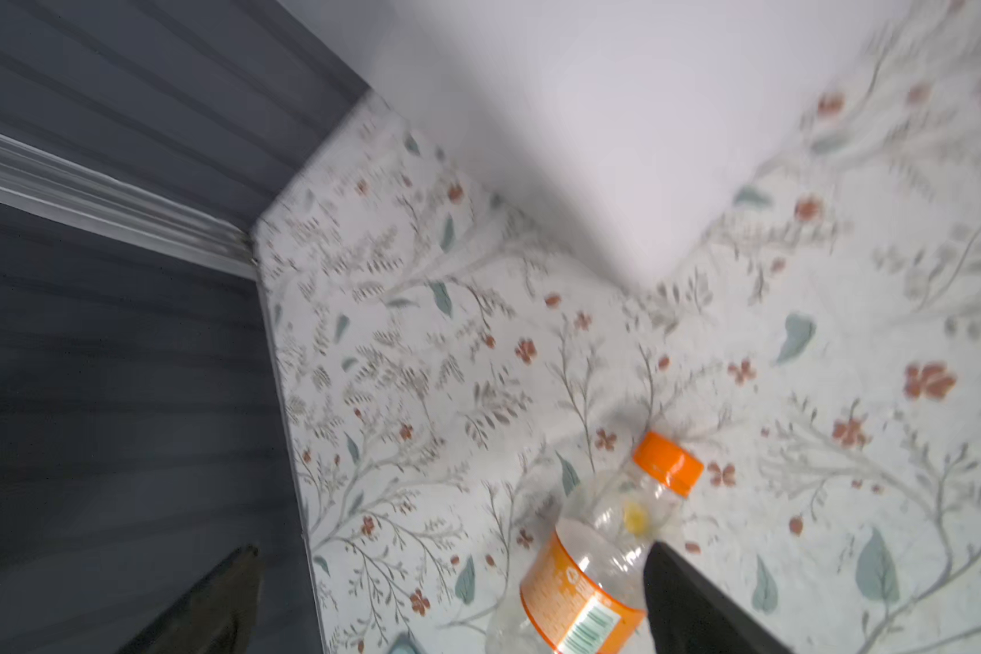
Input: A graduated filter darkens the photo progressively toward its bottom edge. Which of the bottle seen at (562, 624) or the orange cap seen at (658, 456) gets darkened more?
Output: The bottle
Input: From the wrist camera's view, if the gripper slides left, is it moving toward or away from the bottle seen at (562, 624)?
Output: Away from
